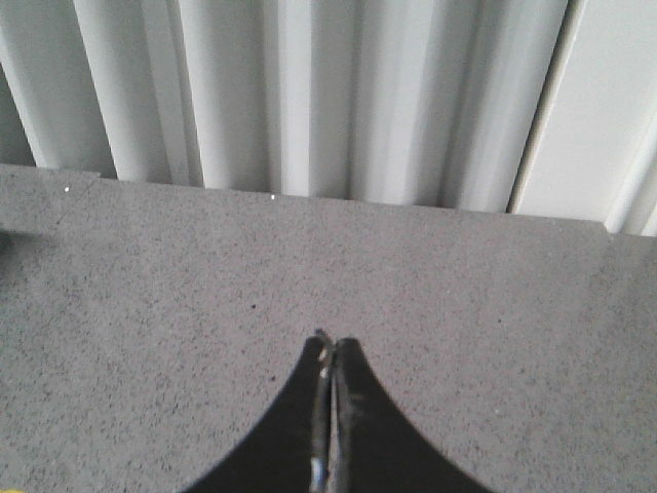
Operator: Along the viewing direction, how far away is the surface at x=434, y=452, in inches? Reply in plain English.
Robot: From the viewpoint of this photo, the surface at x=434, y=452 is 2.8 in away.
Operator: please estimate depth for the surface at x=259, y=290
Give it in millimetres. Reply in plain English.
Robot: Along the camera's viewing axis, the surface at x=259, y=290 is 539 mm out.
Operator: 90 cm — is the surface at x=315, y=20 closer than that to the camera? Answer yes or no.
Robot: Yes.
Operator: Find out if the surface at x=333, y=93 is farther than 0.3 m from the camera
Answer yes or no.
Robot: Yes.
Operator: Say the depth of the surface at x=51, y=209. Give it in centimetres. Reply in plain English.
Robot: From the lens, the surface at x=51, y=209 is about 64.2 cm away.
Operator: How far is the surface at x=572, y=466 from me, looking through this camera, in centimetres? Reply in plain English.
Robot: In this image, the depth of the surface at x=572, y=466 is roughly 39.5 cm.
